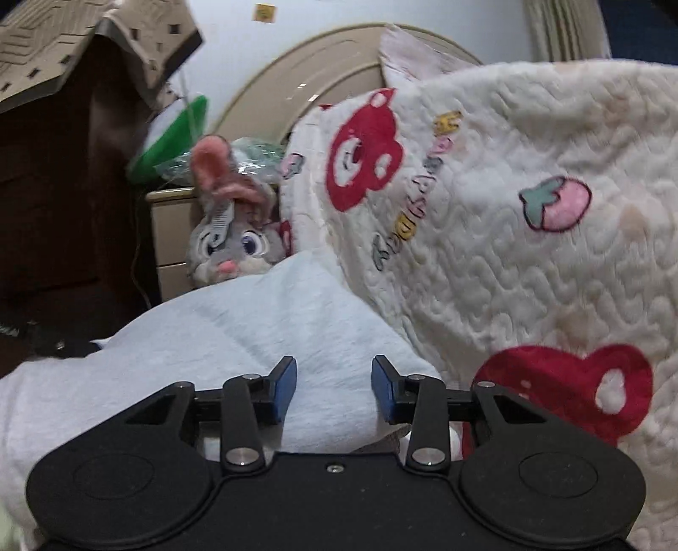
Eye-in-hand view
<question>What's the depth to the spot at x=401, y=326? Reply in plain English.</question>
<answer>It's 44.0 centimetres away.</answer>
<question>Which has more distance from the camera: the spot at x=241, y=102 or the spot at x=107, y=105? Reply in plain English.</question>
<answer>The spot at x=241, y=102 lies farther out.</answer>
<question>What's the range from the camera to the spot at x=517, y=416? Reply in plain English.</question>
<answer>Roughly 7.2 centimetres.</answer>
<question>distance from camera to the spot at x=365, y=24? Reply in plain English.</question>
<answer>Close to 88.4 centimetres.</answer>
